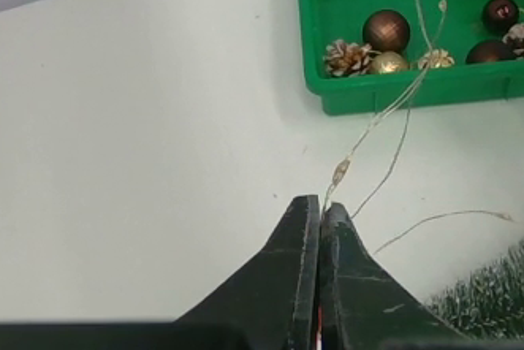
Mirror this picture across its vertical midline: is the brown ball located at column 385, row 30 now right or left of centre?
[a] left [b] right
[a]

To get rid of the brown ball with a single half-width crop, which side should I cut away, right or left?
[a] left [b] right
[b]

